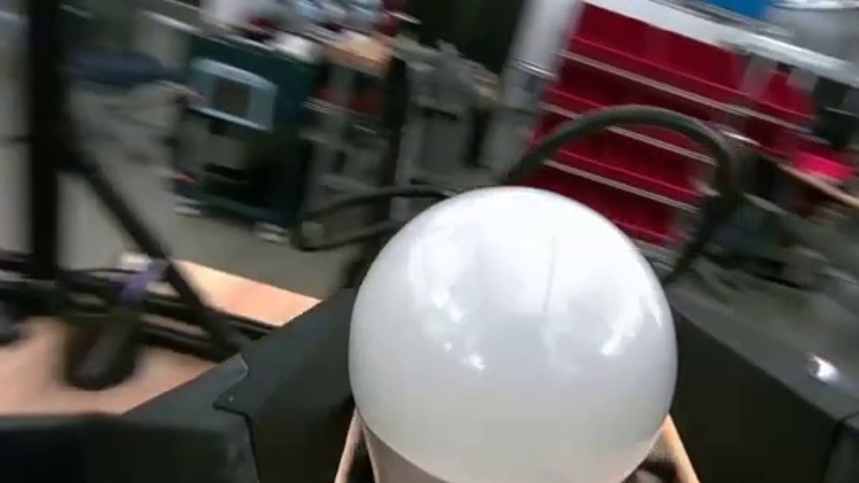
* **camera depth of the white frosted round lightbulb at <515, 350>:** 8 cm.
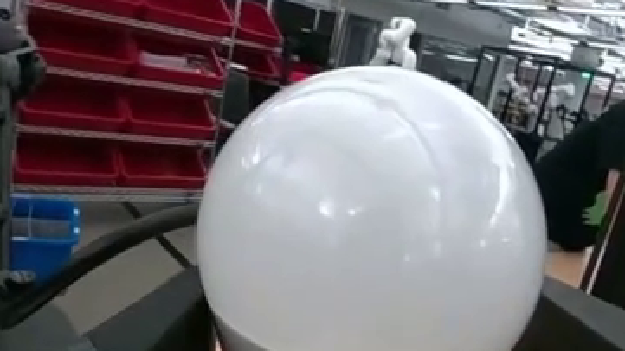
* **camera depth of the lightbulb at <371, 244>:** 8 cm.
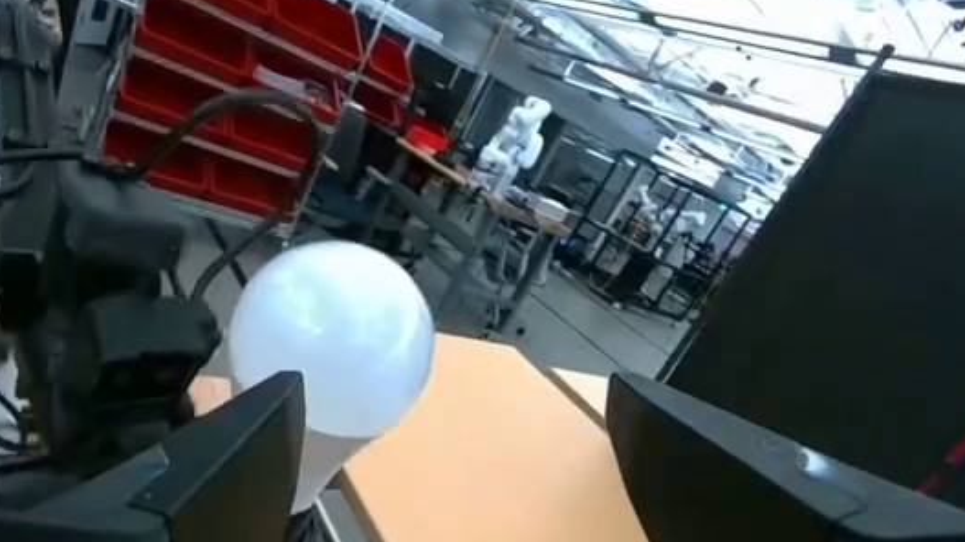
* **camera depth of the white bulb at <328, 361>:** 16 cm.
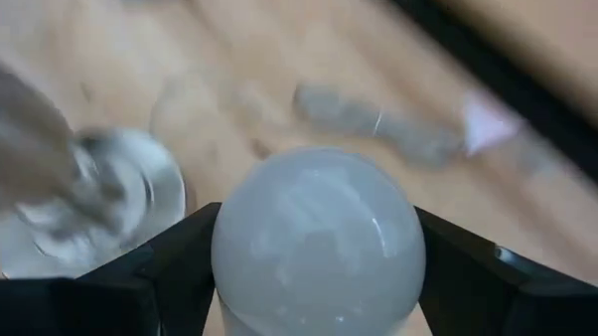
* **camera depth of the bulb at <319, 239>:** 7 cm.
